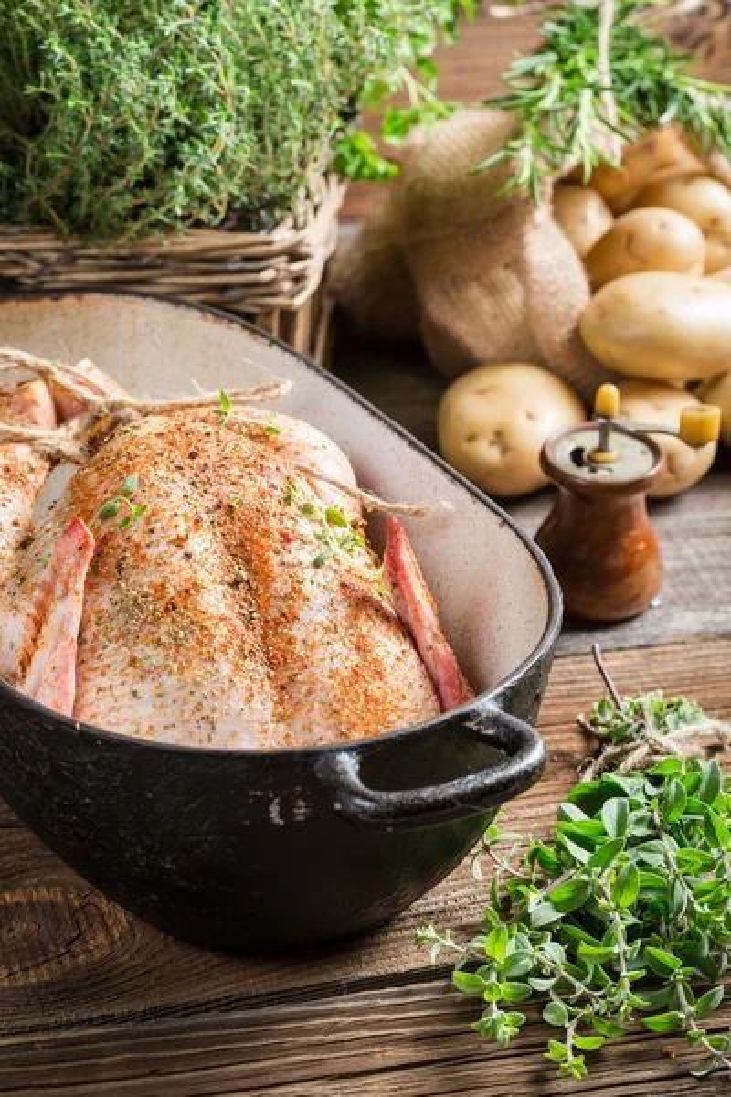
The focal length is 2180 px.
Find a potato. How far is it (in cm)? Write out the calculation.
Position in the image: (505, 425)
Endpoints: (455, 467), (558, 377)
Size in pixels = sqrt((558 - 455)^2 + (467 - 377)^2) = 137 px
Physical size: about 7.3 cm
Distance from the camera = focal length * physical size / size in pixels = 2180 * 7.3 / 137 = 116.2 cm
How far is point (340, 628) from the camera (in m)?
0.852
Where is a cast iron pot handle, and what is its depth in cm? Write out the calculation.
Position in the image: (446, 792)
Endpoints: (333, 805), (545, 754)
Size in pixels = sqrt((545 - 333)^2 + (805 - 754)^2) = 218 px
Physical size: about 7.6 cm
Distance from the camera = focal length * physical size / size in pixels = 2180 * 7.6 / 218 = 76.0 cm
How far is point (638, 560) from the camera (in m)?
1.084
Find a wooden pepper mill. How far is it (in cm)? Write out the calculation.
Position in the image: (609, 507)
Endpoints: (585, 618), (618, 390)
Size in pixels = sqrt((618 - 585)^2 + (618 - 390)^2) = 230 px
Physical size: about 11.4 cm
Distance from the camera = focal length * physical size / size in pixels = 2180 * 11.4 / 230 = 108.1 cm
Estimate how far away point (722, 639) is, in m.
1.079
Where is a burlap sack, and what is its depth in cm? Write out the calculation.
Position in the image: (476, 258)
Endpoints: (410, 138), (582, 394)
Size in pixels = sqrt((582 - 410)^2 + (394 - 138)^2) = 308 px
Physical size: about 17.4 cm
Distance from the camera = focal length * physical size / size in pixels = 2180 * 17.4 / 308 = 123.2 cm
